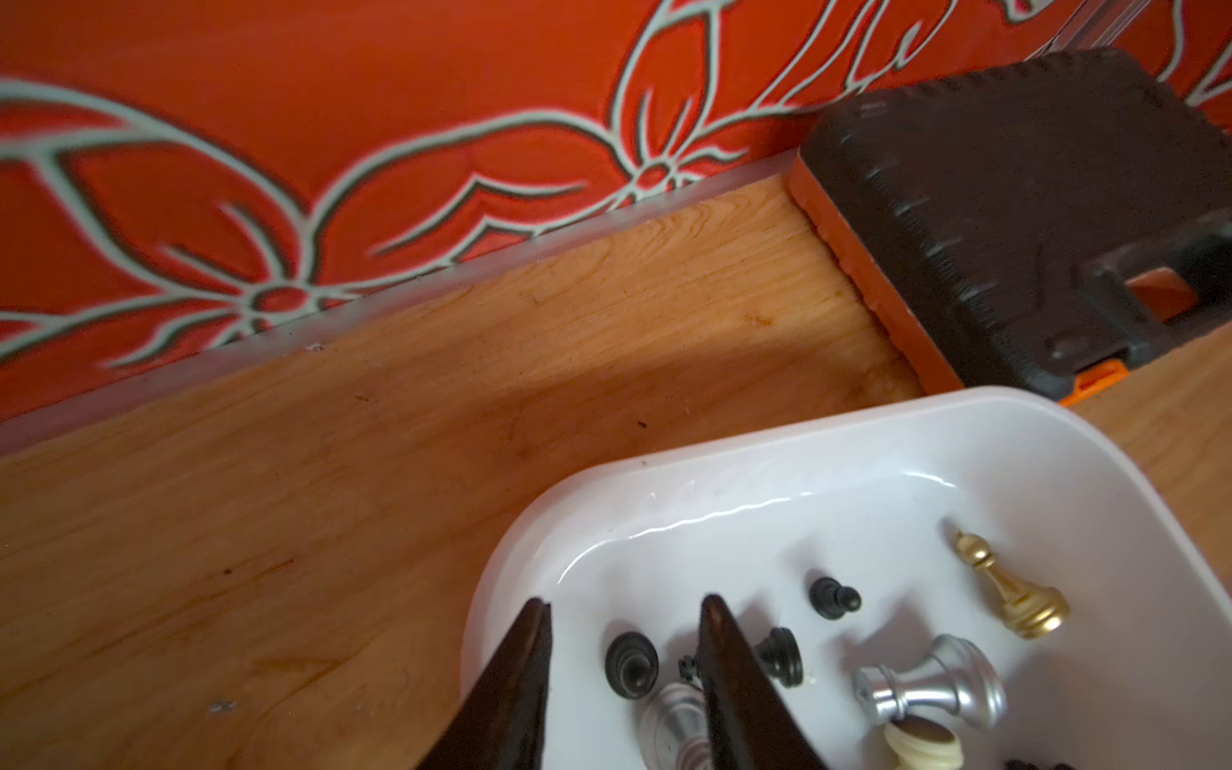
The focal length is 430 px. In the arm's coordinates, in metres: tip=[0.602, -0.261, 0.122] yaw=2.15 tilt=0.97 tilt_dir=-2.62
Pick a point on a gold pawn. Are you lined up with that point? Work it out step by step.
Gold pawn: at (1012, 594)
Spot straight below the gripper: (604, 620)
Gap right in the image ≈ 0.174 m
Gap up in the image ≈ 0.009 m
Image right, in the arm's axes = (cos(yaw), sin(yaw)) = (cos(2.15), sin(2.15)) = (-0.547, 0.837)
Image up, in the arm's axes = (-sin(yaw), cos(yaw)) = (-0.837, -0.547)
Move = gap right * image right + gap up * image up = 0.174 * (-0.547, 0.837) + 0.009 * (-0.837, -0.547) = (-0.103, 0.141) m
Goal = tip + move = (0.602, -0.261) + (-0.103, 0.141) = (0.499, -0.120) m
Length of the move = sqrt((-0.103)^2 + 0.141^2) = 0.175 m
Lined up (within 0.02 m)? 0.175 >= 0.02, so no
